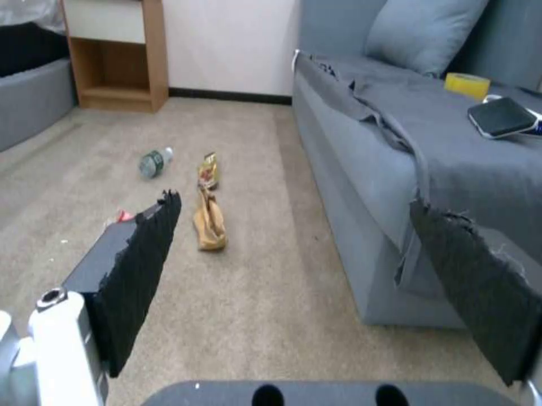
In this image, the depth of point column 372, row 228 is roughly 0.562 m.
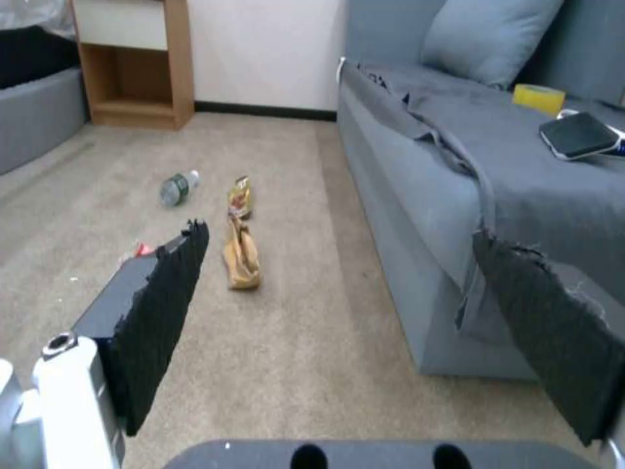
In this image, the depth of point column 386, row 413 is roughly 0.545 m.
